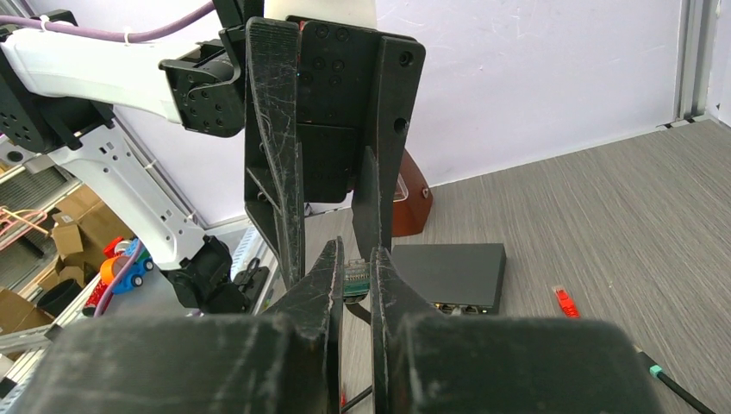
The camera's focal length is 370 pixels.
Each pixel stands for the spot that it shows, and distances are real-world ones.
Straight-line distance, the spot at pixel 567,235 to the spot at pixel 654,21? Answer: That's roughly 364mm.
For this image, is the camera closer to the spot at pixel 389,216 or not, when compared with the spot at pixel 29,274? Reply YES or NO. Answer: YES
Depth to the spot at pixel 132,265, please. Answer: The spot at pixel 132,265 sits about 786mm away.
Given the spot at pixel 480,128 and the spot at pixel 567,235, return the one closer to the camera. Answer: It looks like the spot at pixel 567,235 is nearer.
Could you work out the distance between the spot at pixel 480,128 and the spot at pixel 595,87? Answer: Approximately 194mm.
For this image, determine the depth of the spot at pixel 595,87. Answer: Somewhere near 621mm.
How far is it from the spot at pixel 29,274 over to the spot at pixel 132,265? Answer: About 2682mm, straight-line.
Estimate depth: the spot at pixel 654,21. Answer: I'd estimate 553mm.
